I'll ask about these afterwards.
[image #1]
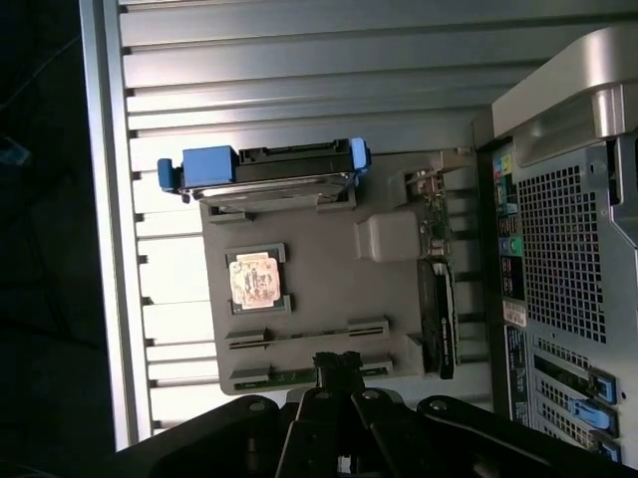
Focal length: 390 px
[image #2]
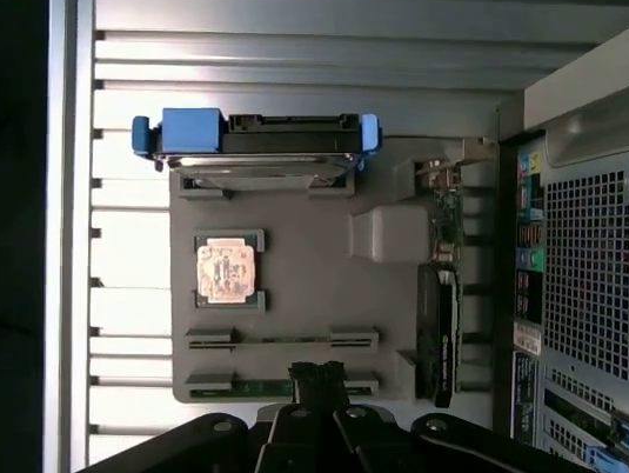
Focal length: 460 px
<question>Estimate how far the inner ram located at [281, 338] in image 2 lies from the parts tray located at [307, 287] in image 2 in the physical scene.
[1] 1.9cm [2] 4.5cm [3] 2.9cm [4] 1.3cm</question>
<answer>2</answer>
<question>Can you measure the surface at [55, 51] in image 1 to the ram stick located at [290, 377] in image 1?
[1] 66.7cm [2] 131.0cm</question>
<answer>2</answer>
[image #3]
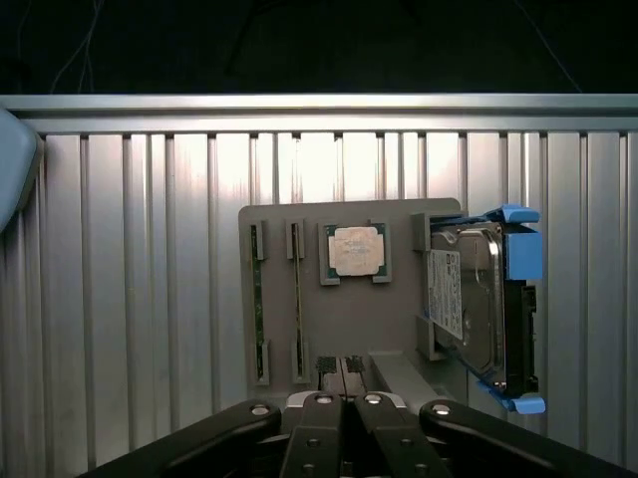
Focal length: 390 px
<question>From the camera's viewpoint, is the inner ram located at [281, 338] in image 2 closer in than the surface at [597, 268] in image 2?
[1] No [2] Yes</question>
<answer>1</answer>
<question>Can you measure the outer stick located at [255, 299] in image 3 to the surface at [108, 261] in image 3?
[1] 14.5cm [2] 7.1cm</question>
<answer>1</answer>
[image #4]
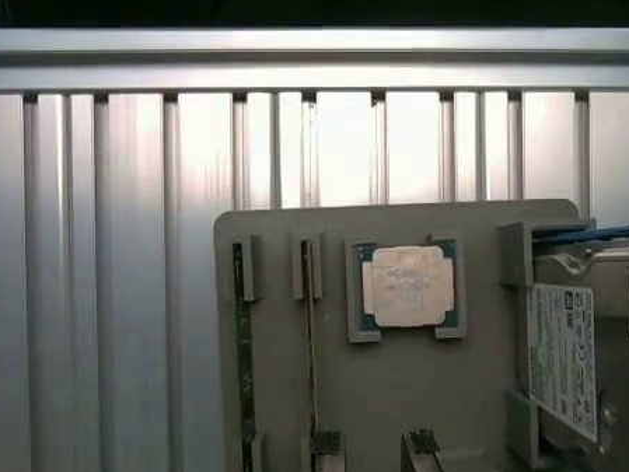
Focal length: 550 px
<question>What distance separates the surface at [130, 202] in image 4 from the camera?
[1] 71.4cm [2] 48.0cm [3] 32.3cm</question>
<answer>3</answer>
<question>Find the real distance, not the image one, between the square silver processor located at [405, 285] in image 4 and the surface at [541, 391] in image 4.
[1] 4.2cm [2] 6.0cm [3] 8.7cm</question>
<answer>3</answer>
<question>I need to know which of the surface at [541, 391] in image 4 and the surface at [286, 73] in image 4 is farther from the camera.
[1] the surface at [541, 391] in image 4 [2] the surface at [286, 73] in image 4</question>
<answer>2</answer>
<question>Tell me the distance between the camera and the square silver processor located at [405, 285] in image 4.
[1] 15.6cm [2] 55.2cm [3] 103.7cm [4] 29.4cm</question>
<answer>4</answer>
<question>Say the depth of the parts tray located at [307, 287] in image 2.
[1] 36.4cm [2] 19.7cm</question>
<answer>1</answer>
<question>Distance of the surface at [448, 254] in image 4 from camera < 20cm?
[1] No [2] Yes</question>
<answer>1</answer>
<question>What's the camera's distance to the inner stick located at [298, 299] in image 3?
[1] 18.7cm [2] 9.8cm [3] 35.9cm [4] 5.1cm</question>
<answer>3</answer>
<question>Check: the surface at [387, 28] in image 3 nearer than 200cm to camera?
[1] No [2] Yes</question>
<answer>2</answer>
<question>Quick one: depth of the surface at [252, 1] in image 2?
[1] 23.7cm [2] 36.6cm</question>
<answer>2</answer>
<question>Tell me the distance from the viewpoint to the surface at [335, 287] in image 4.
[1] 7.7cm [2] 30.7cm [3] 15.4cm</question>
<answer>2</answer>
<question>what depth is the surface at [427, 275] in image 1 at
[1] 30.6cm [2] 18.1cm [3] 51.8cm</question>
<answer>1</answer>
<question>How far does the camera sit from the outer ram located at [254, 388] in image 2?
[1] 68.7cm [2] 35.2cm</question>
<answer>2</answer>
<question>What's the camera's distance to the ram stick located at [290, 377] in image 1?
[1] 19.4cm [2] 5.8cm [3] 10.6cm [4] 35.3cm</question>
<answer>4</answer>
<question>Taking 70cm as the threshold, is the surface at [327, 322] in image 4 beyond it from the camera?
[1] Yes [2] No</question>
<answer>2</answer>
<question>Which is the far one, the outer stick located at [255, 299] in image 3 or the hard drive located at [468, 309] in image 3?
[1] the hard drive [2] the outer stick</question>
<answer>2</answer>
